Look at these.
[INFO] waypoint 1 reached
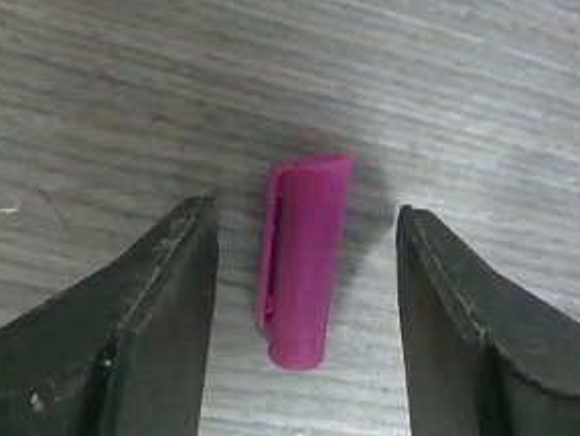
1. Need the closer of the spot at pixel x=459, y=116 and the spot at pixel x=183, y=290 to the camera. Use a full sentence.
Between the spot at pixel x=459, y=116 and the spot at pixel x=183, y=290, the one closer to the camera is the spot at pixel x=183, y=290.
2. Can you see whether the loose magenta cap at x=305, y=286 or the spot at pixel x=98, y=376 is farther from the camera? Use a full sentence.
Of the pair the loose magenta cap at x=305, y=286 and the spot at pixel x=98, y=376, the one farther out is the loose magenta cap at x=305, y=286.
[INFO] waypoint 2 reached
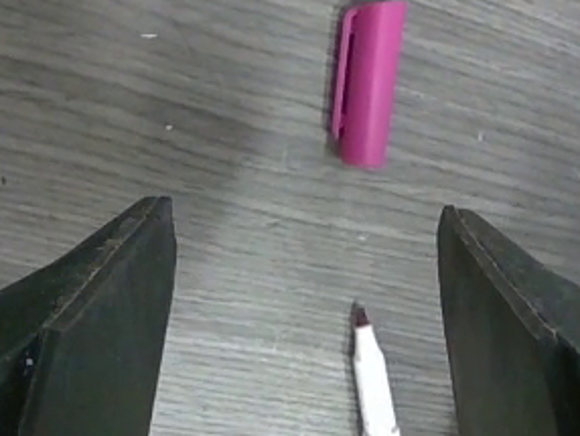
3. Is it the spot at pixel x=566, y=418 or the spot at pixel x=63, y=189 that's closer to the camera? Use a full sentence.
Between the spot at pixel x=566, y=418 and the spot at pixel x=63, y=189, the one that comes first in depth is the spot at pixel x=566, y=418.
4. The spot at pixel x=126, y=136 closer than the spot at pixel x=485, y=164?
yes
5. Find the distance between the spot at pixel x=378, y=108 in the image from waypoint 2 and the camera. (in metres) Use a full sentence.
In camera coordinates, the spot at pixel x=378, y=108 in the image from waypoint 2 has a depth of 0.194m.
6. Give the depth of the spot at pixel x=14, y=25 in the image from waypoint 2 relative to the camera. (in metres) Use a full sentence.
The scene depth at the spot at pixel x=14, y=25 in the image from waypoint 2 is 0.175m.
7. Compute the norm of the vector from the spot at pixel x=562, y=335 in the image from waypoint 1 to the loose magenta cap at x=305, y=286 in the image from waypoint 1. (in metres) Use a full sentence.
A straight line from the spot at pixel x=562, y=335 in the image from waypoint 1 to the loose magenta cap at x=305, y=286 in the image from waypoint 1 would be 0.071m long.
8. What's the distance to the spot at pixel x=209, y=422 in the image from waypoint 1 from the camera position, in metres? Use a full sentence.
From where the picture was taken, the spot at pixel x=209, y=422 in the image from waypoint 1 is about 0.166m away.
